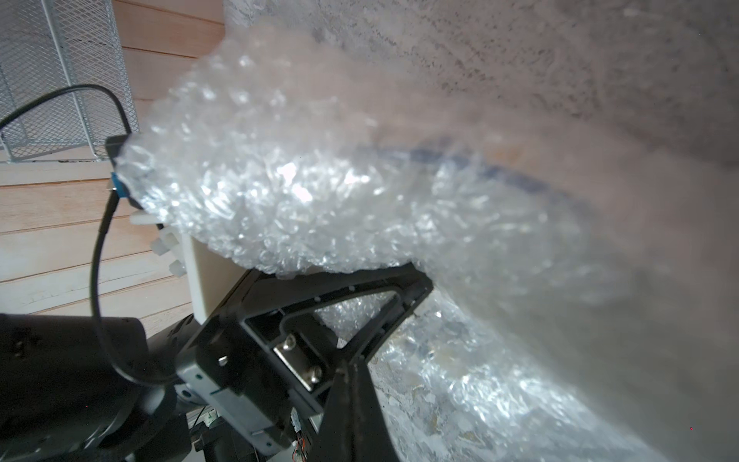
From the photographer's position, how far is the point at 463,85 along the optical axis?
0.123 meters

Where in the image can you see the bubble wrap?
[299,191]

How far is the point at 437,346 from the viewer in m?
0.158

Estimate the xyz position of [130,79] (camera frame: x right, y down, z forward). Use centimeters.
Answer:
(-35.5, -21.8, 40.4)

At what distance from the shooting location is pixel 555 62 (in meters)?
0.095

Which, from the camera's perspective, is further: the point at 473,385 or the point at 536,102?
the point at 473,385

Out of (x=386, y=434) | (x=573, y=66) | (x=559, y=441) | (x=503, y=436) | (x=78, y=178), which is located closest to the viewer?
(x=386, y=434)

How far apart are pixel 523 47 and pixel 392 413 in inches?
9.59

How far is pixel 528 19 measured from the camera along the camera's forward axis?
0.099m

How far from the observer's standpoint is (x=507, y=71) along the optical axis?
4.24 inches

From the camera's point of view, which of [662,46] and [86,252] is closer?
[662,46]

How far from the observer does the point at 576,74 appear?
9.1cm

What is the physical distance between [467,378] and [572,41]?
151 millimetres

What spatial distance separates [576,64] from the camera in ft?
0.298

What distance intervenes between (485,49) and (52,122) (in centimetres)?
50.9

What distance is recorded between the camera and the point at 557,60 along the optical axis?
0.095m

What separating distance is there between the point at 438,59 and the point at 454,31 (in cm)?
1.2

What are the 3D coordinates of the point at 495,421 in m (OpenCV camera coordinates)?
(0.074, 0.096, 0.137)
